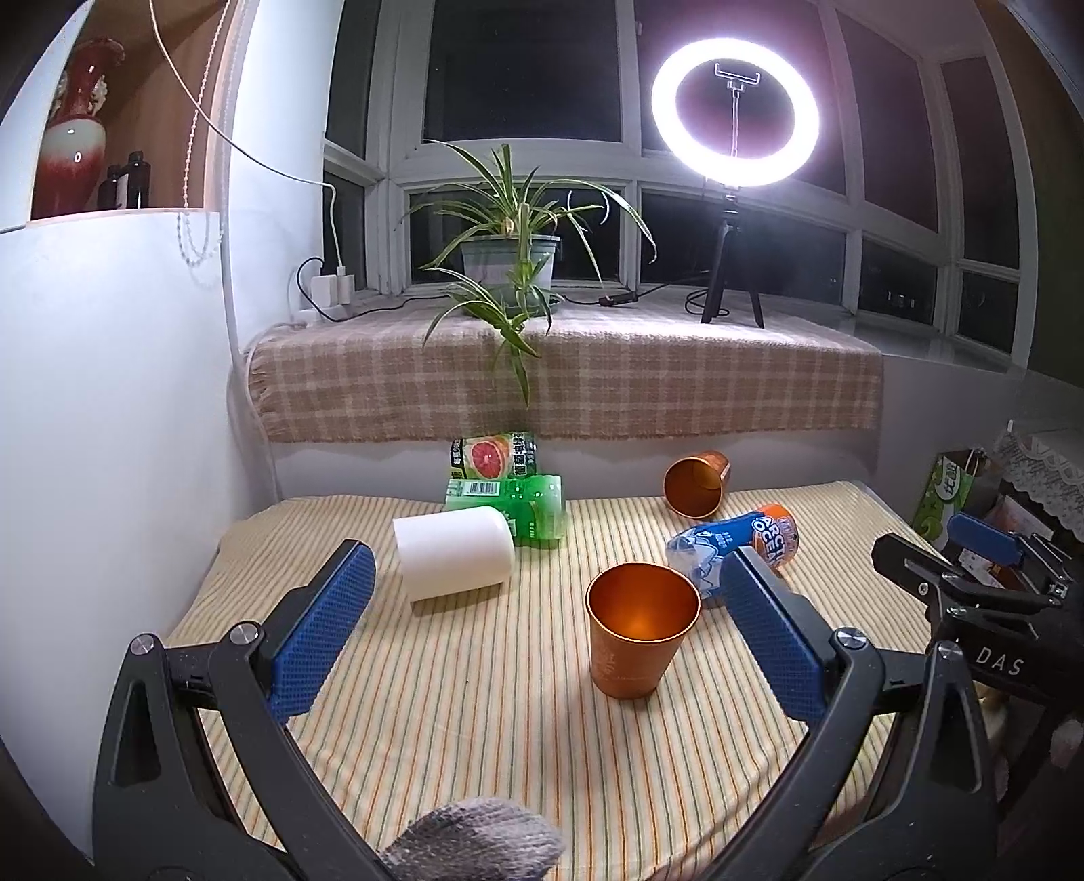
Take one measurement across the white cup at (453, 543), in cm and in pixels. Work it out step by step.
Physical size ≈ 7.0 cm
Edges: (446, 511), (464, 592)
Size in pixels = sqrt((464 - 446)^2 + (592 - 511)^2) = 83 px
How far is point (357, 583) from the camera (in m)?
0.09
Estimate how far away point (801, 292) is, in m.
1.22
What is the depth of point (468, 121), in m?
0.97
